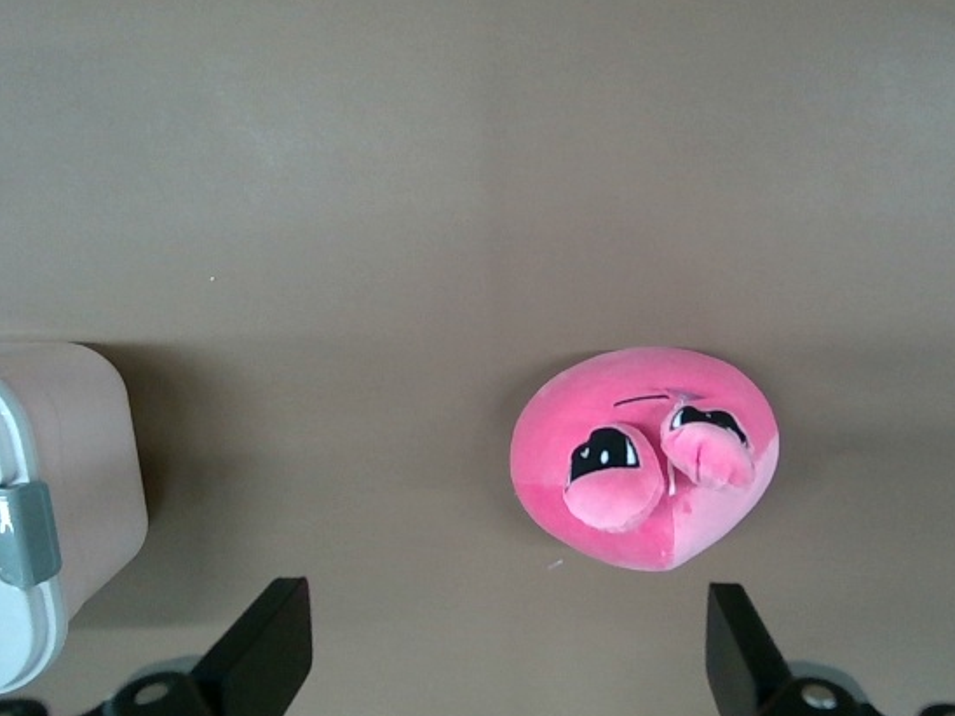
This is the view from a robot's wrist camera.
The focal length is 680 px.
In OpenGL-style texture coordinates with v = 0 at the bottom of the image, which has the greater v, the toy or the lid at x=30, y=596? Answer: the toy
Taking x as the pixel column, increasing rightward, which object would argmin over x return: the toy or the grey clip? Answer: the grey clip
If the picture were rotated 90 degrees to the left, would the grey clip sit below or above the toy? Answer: below
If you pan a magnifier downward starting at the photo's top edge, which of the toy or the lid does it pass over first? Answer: the toy
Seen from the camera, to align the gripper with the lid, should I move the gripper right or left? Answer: left
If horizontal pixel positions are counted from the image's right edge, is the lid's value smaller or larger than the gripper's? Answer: larger
